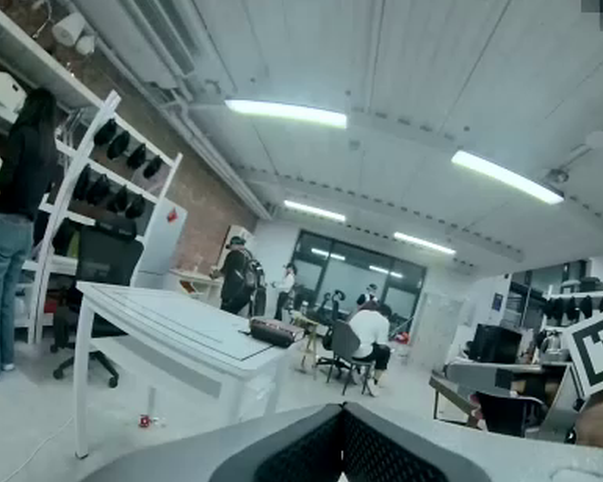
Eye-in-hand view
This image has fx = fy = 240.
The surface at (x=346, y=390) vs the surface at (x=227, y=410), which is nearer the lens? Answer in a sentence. The surface at (x=227, y=410) is closer to the camera.
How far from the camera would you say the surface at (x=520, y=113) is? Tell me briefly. 4.5 feet or so.
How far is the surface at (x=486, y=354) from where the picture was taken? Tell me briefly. About 6.4 feet.
